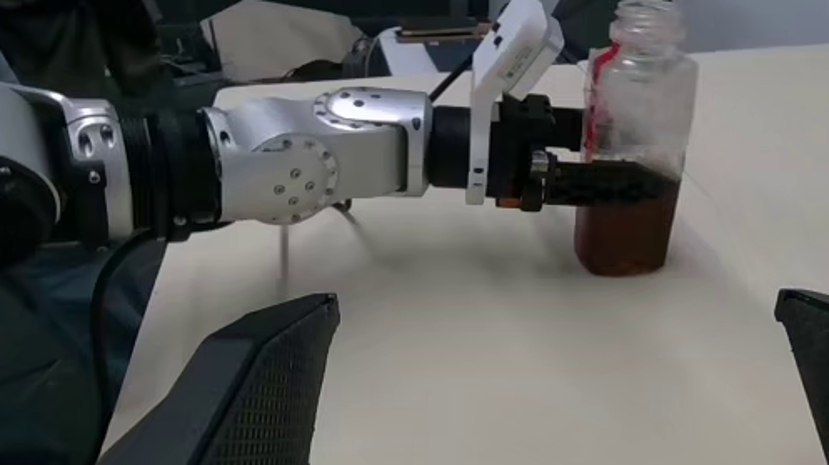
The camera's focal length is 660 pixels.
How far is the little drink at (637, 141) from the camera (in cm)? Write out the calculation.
Real size ≈ 16.1 cm
Edges: (627, 274), (649, 0)
Size in pixels = √((649 - 627)² + (274 - 0)²) = 275 px
Distance from the camera = focal length × real size / size in pixels = 660 × 16.1 / 275 = 38.6 cm
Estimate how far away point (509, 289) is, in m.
0.397
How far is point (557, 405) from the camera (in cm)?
32.5
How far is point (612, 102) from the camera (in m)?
0.350
